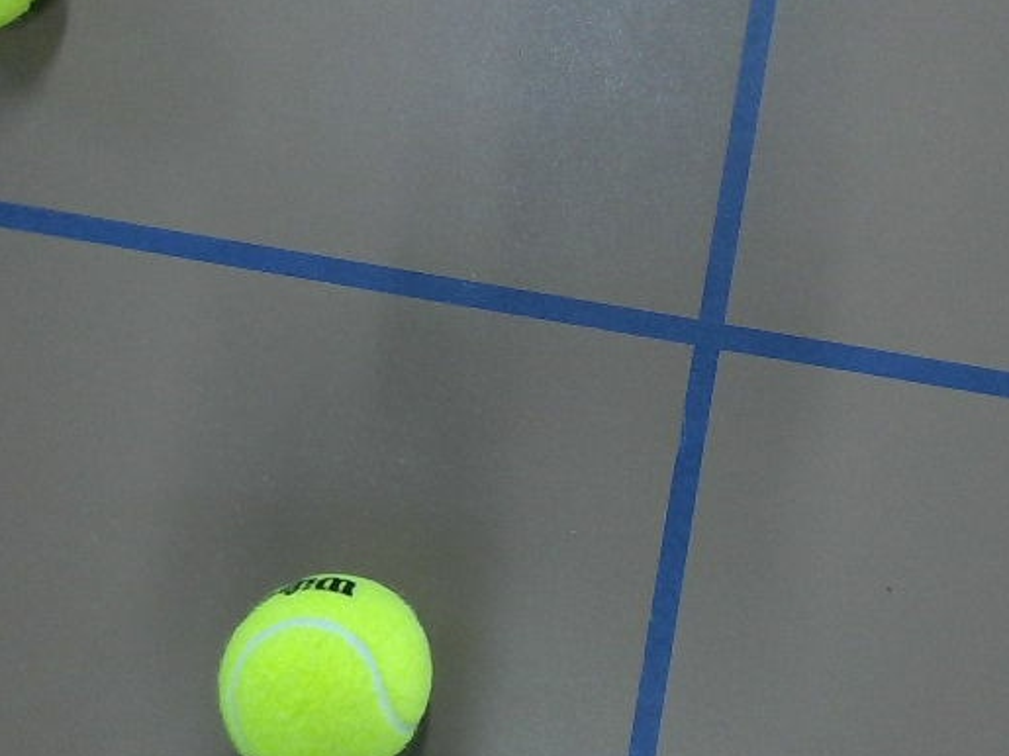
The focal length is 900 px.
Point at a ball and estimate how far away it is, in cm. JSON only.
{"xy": [326, 668], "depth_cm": 27.9}
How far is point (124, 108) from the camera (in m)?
0.357
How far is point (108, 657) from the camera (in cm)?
34.1
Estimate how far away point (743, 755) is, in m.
0.338
